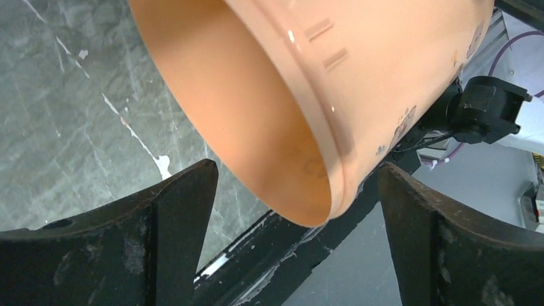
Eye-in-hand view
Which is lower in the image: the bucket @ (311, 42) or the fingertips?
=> In the image, the fingertips appear lower than the bucket @ (311, 42).
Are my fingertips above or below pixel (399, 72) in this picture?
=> The fingertips appear below pixel (399, 72) in the picture.
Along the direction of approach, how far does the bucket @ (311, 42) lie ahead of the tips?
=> Approximately 43 millimetres.
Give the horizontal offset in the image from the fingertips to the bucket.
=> It comes to 7 millimetres right.
